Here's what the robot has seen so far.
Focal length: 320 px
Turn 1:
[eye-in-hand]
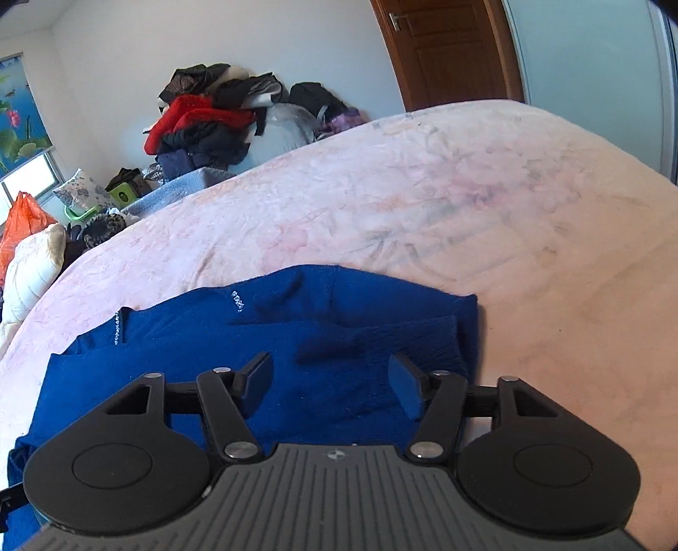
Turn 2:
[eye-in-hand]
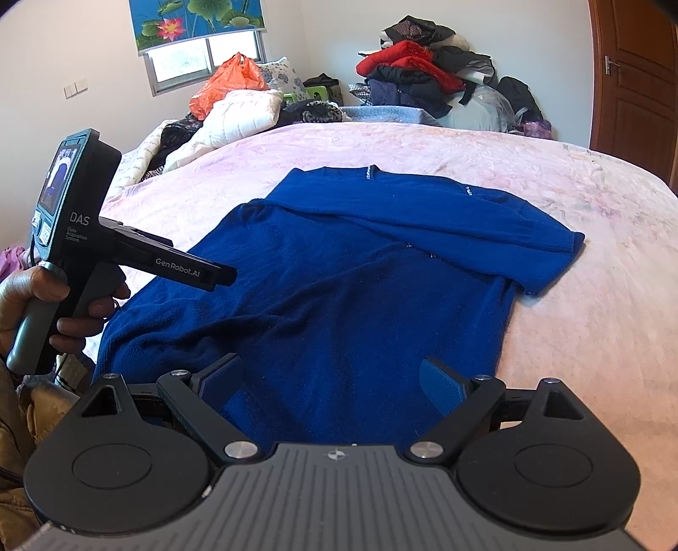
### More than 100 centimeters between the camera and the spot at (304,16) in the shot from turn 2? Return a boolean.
true

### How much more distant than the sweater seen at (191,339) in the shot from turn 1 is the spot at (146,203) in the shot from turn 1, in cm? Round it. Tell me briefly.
Something like 69 centimeters.

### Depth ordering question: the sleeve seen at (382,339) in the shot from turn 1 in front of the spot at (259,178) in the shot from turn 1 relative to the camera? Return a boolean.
true

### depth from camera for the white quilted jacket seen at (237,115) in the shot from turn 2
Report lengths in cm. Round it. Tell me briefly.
I'd say 98 centimeters.

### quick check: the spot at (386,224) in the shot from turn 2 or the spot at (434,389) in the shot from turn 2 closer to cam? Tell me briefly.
The spot at (434,389) in the shot from turn 2 is in front.

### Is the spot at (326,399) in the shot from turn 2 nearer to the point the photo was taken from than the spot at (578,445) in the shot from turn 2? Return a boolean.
false

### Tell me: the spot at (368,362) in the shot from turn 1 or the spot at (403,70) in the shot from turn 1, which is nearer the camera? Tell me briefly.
Closer: the spot at (368,362) in the shot from turn 1

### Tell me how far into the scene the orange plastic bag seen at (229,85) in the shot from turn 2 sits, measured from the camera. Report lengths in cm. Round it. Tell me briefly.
Looks like 115 centimeters.

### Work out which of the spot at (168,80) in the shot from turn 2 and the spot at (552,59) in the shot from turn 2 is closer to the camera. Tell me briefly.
The spot at (552,59) in the shot from turn 2 is closest.

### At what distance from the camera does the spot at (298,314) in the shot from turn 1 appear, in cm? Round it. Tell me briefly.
Roughly 21 centimeters from the viewpoint.

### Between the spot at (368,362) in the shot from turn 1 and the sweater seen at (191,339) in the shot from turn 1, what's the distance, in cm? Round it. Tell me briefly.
Around 14 centimeters, point to point.

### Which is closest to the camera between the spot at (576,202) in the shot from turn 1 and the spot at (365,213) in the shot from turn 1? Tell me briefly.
The spot at (576,202) in the shot from turn 1.

